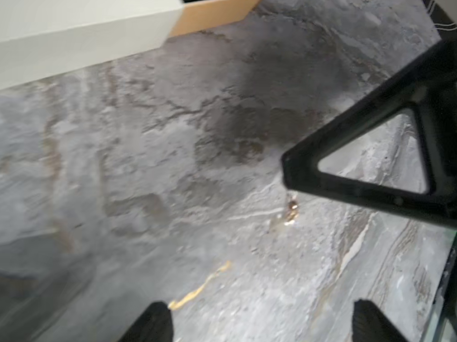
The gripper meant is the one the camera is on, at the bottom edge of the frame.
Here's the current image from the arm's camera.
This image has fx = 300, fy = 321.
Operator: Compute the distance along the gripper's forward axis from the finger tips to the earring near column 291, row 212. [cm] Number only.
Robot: 9.8
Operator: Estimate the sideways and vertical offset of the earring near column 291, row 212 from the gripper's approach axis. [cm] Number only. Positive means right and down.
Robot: 1.8, 3.7
